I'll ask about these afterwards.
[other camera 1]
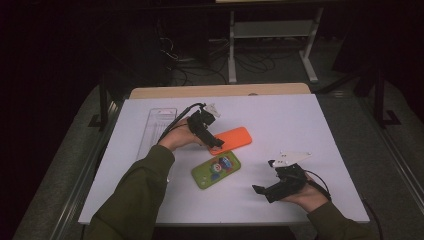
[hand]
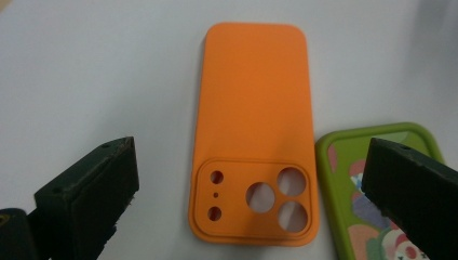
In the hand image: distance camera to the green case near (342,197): 0.135m
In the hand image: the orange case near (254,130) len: 0.150m
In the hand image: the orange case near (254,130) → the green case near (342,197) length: 0.065m
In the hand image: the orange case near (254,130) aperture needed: 0.073m
